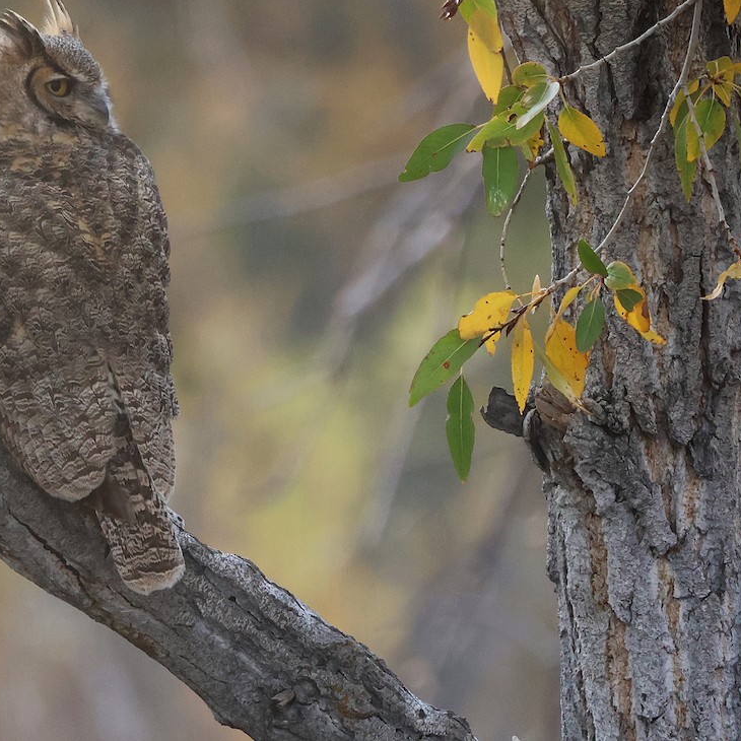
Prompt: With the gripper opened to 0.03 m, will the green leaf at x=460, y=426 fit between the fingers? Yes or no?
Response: yes

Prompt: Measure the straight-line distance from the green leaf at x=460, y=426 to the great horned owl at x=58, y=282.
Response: 0.44 m

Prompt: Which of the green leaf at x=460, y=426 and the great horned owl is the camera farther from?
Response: the great horned owl

